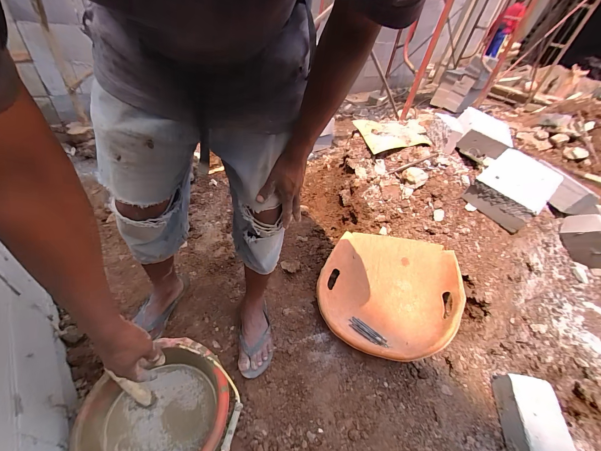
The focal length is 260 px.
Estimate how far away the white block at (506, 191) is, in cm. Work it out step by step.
Opposite edges: (534, 159), (490, 219)
Actual size ≈ 27.7 cm
Size in pixels = √((534 − 490)² + (219 − 159)²) = 74 px
Depth = focal length × actual size ÷ size in pixels = 260 × 27.7 ÷ 74 = 97.3 cm
